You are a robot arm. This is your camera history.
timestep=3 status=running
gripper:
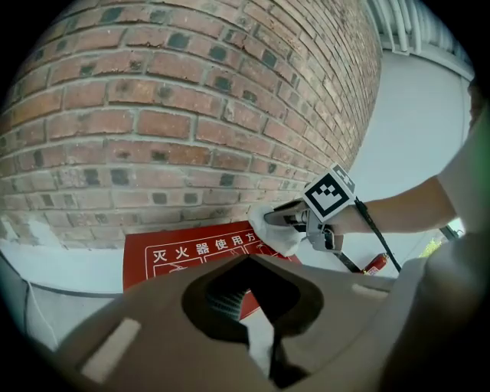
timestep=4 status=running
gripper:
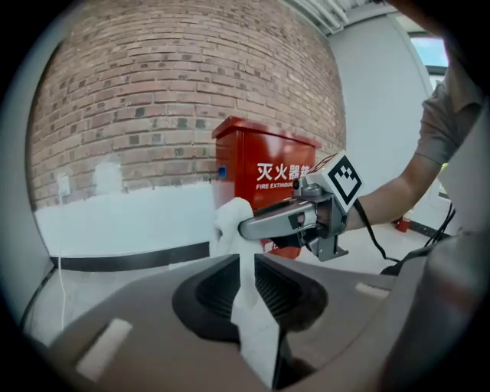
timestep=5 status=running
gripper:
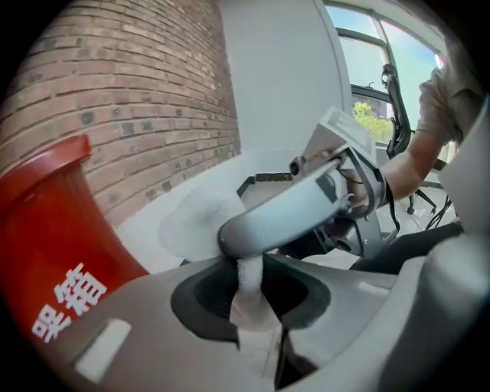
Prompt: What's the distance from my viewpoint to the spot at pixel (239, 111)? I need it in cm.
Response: 102.1 centimetres

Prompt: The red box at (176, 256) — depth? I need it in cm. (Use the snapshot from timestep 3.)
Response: 17.0 centimetres

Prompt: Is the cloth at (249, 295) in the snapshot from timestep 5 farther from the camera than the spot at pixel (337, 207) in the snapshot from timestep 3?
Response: No

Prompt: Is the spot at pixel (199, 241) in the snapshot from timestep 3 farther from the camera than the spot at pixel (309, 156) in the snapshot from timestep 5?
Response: Yes

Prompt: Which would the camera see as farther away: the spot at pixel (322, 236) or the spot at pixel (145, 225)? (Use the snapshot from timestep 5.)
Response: The spot at pixel (145, 225)

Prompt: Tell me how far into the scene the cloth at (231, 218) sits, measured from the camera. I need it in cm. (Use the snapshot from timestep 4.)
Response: 14.3 centimetres

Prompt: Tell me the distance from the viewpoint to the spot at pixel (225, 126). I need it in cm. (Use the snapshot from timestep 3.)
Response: 24.9 centimetres

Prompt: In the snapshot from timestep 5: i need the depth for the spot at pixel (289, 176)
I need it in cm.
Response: 118.6 centimetres

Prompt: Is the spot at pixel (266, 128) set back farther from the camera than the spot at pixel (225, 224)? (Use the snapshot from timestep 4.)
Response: Yes

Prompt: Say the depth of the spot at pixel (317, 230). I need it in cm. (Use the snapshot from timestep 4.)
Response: 14.0 centimetres

